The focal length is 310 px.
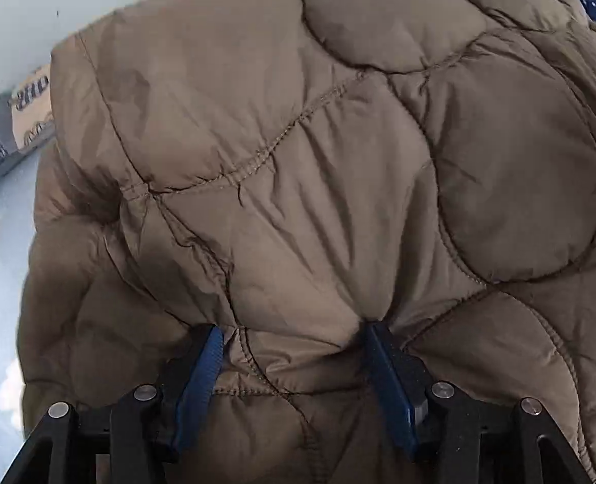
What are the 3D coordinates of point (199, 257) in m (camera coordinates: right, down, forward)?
(-0.034, 0.005, 0.105)

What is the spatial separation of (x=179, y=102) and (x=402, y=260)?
0.103m

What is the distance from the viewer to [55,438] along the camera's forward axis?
45mm

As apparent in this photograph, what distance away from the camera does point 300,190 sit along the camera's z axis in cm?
11.1

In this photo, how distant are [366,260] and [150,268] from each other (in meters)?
0.078

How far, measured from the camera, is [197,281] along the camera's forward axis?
10.4cm

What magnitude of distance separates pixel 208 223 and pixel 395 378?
0.255 ft

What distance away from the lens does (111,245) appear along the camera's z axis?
4.60 inches

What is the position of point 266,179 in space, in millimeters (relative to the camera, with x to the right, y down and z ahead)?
(-11, -22, 112)

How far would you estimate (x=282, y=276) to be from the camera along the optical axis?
0.345ft

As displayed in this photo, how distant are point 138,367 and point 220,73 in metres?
0.115

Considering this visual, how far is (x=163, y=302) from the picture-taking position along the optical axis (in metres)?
0.108

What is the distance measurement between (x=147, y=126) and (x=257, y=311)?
0.079 metres

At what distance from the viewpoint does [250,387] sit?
10.3 centimetres

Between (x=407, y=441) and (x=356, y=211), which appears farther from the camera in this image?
(x=356, y=211)

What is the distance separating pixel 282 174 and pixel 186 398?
0.080 metres

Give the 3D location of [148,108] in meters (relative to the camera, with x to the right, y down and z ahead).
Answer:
(-0.057, -0.051, 0.103)

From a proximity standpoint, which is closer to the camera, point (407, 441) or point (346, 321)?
point (407, 441)

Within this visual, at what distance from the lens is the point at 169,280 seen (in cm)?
10.5

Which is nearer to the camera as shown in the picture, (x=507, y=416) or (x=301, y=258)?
(x=507, y=416)

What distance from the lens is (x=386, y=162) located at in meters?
0.110
